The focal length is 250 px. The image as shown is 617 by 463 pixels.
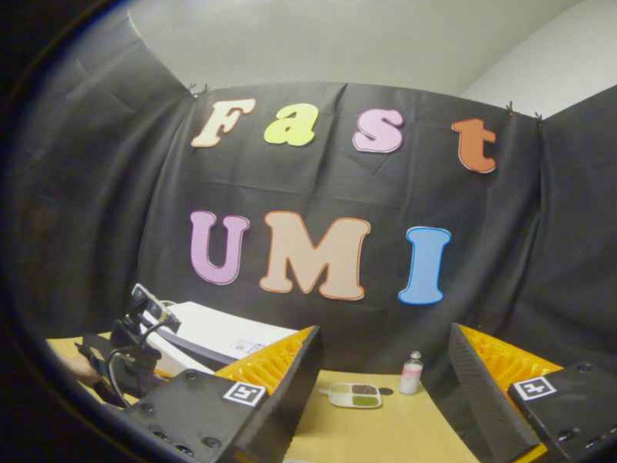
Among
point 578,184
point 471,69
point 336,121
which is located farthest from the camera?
point 471,69

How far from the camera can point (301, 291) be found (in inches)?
34.43

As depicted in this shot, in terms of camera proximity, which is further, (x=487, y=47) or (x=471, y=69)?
(x=471, y=69)

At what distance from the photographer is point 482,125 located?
0.749 m

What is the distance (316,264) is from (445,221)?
0.500 m

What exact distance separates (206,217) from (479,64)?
229.2cm

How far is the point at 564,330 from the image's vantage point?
0.394 meters

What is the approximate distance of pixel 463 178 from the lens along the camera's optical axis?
30.62 inches

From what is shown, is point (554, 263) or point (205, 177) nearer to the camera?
point (554, 263)

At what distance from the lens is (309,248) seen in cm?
87.8

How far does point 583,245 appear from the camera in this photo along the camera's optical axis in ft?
1.307

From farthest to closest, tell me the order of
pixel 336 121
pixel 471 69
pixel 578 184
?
1. pixel 471 69
2. pixel 336 121
3. pixel 578 184

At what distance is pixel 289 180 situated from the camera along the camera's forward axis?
2.974ft

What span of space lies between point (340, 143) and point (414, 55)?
4.877 ft

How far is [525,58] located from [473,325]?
74.42 inches

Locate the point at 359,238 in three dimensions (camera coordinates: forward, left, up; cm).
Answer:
(85.0, -17.5, -3.0)

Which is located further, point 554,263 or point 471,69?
point 471,69

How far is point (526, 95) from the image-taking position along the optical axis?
0.786m

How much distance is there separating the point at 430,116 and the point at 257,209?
80.7 cm

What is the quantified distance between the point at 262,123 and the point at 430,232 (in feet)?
2.738

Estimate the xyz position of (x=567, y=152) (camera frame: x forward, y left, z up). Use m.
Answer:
(0.480, -0.919, 0.344)

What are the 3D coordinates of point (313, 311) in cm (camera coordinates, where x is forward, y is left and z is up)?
(86.3, -0.5, -32.7)

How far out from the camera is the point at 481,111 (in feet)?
2.480
